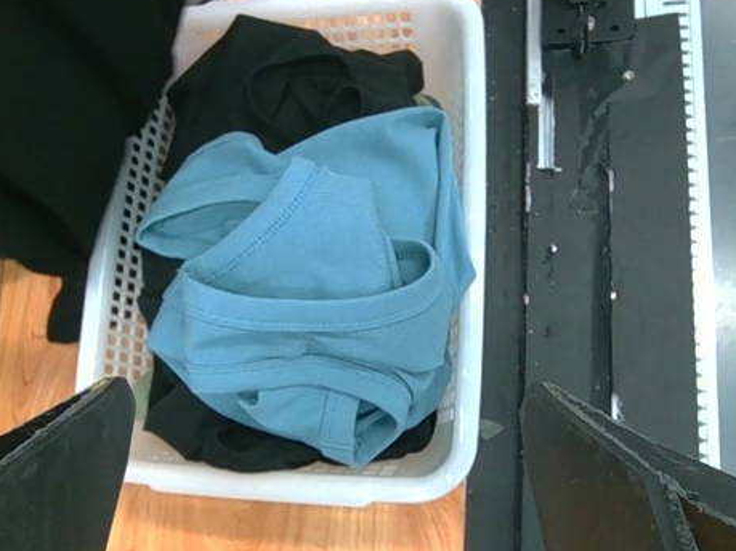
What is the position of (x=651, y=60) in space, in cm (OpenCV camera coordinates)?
(21.9, -16.6, 55.5)

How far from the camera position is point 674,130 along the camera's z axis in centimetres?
53.5

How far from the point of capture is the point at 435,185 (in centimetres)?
44.1

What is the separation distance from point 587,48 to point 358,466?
37.5cm

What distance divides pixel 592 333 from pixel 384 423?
182 mm

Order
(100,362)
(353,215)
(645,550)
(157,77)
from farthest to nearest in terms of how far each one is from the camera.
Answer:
(100,362) → (157,77) → (353,215) → (645,550)

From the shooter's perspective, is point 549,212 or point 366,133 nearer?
point 366,133

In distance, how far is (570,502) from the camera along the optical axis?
119 millimetres

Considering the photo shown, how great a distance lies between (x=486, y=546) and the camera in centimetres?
48.7

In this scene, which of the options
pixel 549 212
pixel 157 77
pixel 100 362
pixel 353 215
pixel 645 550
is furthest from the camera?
pixel 549 212

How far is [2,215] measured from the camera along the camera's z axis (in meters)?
0.382

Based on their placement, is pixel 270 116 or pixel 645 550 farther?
pixel 270 116

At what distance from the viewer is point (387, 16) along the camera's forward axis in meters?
0.502

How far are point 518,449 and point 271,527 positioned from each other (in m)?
0.193

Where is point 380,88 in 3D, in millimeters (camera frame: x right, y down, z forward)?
(8, -128, 486)

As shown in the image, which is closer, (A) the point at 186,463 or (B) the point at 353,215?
(B) the point at 353,215

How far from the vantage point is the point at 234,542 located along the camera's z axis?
1.672ft

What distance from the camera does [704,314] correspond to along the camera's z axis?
0.495m

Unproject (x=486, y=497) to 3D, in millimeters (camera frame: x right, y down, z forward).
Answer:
(85, 160, 496)

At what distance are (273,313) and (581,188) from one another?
0.283 m

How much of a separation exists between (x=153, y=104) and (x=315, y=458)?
9.53 inches

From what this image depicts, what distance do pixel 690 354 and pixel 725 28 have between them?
10.15 inches

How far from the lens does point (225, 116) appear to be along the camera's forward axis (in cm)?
48.6
